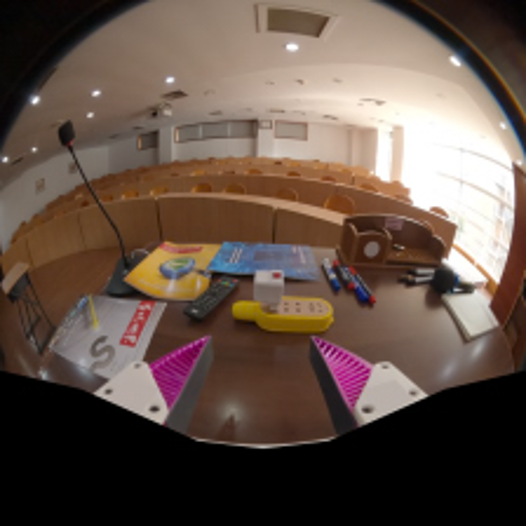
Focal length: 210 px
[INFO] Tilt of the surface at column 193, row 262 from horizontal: 2°
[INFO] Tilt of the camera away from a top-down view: 61°
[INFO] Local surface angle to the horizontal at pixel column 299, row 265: 2°
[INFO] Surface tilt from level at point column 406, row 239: 86°
